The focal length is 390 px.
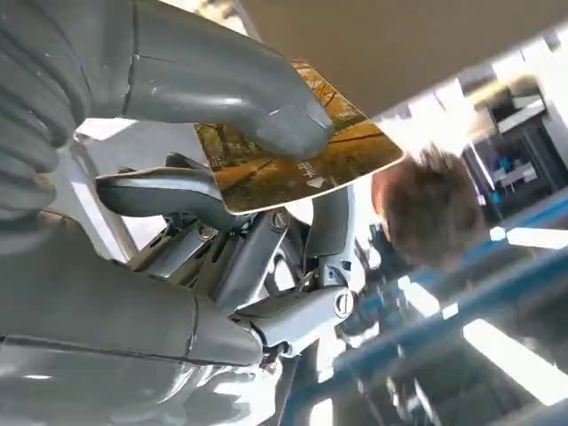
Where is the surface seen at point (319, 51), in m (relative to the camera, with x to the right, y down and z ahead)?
(0.030, -0.136, 0.324)

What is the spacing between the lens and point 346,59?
314 millimetres

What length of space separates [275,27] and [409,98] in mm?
143

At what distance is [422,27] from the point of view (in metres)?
0.30

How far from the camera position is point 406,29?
308 mm

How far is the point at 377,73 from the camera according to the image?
0.988 feet

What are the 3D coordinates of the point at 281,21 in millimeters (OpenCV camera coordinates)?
(-1, -172, 346)

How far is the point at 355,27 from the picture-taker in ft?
1.06

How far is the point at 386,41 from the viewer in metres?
0.31

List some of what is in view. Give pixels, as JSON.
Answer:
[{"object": "card", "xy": [279, 182]}]

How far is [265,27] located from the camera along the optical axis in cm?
34.9

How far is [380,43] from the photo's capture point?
12.23 inches
